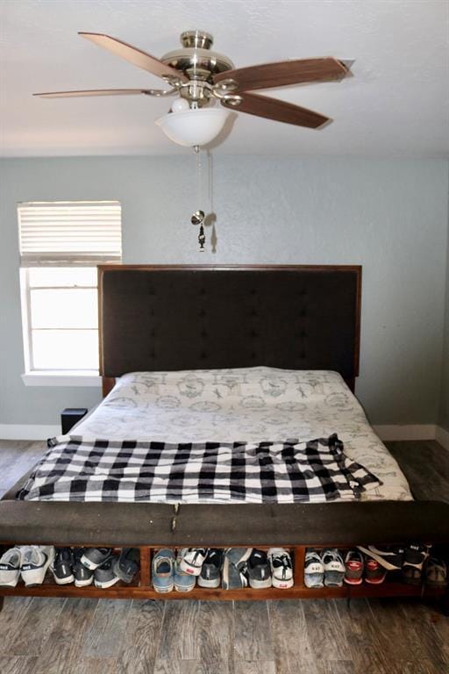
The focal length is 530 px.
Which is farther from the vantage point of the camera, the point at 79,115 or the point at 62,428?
the point at 62,428

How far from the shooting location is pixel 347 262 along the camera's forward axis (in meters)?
4.08

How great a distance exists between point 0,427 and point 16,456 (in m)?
0.47

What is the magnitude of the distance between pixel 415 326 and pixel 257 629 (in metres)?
2.75

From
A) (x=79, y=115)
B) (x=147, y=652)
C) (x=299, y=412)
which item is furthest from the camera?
(x=299, y=412)

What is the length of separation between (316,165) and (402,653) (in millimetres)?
3151

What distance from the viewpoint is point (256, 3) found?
1575mm

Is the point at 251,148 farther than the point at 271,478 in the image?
Yes

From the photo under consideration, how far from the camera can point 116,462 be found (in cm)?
254

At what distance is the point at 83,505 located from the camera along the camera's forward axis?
2.15 metres

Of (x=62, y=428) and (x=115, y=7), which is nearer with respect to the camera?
(x=115, y=7)

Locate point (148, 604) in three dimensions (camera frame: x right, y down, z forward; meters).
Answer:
(-0.32, 1.12, 2.25)

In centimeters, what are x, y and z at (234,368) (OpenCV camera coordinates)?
(8, 23, 403)

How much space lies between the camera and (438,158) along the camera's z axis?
3932 mm

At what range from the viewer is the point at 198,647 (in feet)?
6.57

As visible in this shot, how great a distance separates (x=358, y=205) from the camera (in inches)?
158

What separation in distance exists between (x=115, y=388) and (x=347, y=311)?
5.94 feet

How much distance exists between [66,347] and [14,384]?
503mm

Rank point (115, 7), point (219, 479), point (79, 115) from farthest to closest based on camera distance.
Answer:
1. point (79, 115)
2. point (219, 479)
3. point (115, 7)

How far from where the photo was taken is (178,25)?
1725 mm

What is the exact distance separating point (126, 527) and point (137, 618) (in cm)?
42

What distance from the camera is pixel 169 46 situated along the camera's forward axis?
191 centimetres

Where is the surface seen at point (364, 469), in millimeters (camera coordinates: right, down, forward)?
(643, 607, 2457)
